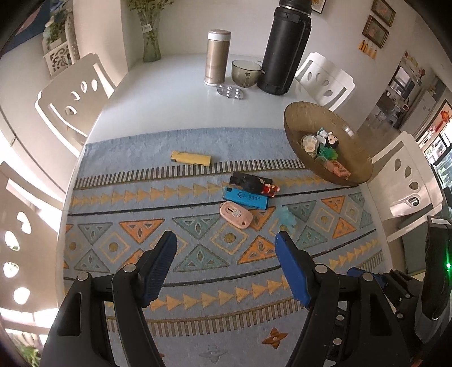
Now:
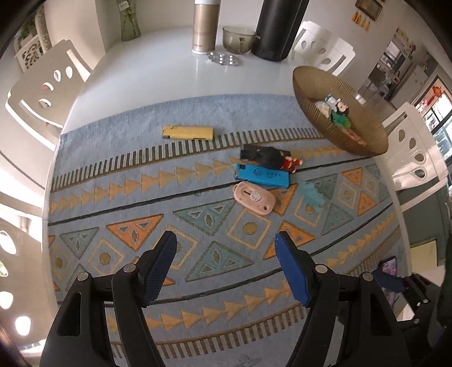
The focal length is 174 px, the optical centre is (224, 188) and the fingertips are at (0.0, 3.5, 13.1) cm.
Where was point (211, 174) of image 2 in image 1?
[204, 193]
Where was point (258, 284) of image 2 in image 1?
[231, 283]
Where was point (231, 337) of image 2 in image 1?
[203, 324]
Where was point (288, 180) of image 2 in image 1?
[266, 203]
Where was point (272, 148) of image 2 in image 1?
[255, 176]
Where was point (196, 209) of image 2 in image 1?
[190, 218]
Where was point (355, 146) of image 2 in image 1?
[332, 177]
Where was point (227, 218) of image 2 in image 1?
[212, 227]
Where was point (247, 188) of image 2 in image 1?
[230, 206]
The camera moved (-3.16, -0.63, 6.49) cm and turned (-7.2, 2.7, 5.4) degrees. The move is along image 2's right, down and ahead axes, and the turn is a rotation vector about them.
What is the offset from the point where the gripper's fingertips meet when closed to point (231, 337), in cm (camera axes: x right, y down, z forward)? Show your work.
Same point in image 1: (203, 324)
Lens distortion: too large to triangulate
Estimated depth ~ 15.6 cm
Right of the camera ~ 0.9 cm
Down from the camera ~ 18.3 cm
From the fingertips = (right, down, depth) - fingertips = (0.9, 18.3, 15.6) - (0.0, 3.5, 13.1) = (0.9, 14.8, 2.5) cm
Between the fingers? no
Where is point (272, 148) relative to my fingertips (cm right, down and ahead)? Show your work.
Same point in image 1: (255, 176)
Lens distortion: too large to triangulate
Estimated depth ~ 22.3 cm
Right of the camera ~ 6.5 cm
Down from the camera ~ -5.4 cm
From the fingertips = (right, down, depth) - fingertips = (6.5, -5.4, 22.3) - (0.0, 3.5, 13.1) = (6.5, -8.9, 9.2) cm
Between the fingers? no
